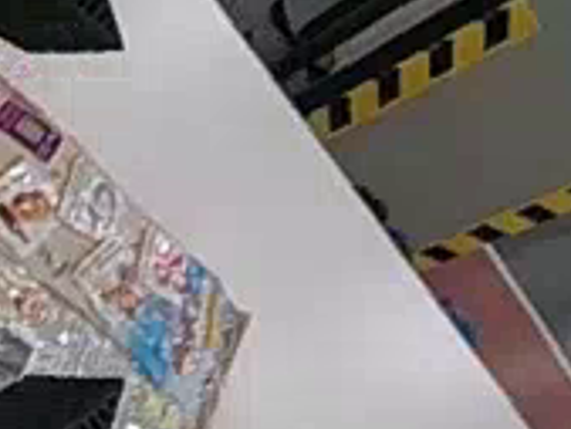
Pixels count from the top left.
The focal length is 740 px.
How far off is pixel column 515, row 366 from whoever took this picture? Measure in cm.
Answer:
352.4 cm
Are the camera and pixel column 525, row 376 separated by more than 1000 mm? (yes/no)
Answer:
yes
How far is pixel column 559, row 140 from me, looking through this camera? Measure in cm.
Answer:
219.6 cm
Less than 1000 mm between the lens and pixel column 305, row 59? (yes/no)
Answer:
no
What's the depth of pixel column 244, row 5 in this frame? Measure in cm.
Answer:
258.8 cm
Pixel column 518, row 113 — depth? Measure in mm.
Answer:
2192 mm
